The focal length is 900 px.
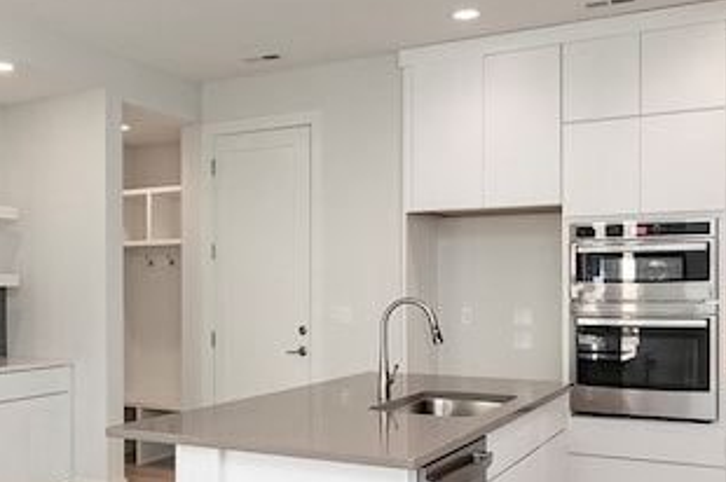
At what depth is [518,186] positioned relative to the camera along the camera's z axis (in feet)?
17.0

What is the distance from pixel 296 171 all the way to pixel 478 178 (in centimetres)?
118

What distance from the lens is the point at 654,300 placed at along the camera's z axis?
4.81 metres

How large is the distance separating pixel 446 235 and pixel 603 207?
114 cm

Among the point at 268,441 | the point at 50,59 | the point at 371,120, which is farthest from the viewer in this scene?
the point at 371,120

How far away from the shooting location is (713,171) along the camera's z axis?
478 centimetres

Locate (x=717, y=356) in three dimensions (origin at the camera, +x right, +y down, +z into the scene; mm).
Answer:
(1696, 579, 4684)

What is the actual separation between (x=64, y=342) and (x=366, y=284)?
1859 mm

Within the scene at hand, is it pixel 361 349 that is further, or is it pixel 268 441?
pixel 361 349

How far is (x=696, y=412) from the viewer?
184 inches

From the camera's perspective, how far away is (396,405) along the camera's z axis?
327cm

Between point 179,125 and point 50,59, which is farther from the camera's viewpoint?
point 179,125

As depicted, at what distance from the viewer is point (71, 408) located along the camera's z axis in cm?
508

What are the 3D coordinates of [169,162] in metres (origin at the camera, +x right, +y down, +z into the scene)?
(-1.46, -0.59, 6.75)

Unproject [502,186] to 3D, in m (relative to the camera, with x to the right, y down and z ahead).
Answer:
(0.75, -0.29, 5.24)

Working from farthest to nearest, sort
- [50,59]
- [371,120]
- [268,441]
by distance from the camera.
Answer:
[371,120] > [50,59] > [268,441]

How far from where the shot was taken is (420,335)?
18.5ft

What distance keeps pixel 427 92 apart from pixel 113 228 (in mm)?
1975

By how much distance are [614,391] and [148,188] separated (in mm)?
3651

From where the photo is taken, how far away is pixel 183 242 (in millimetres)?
6101

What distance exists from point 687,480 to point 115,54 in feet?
12.6

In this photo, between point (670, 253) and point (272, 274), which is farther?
point (272, 274)

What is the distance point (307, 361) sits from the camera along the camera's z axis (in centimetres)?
570
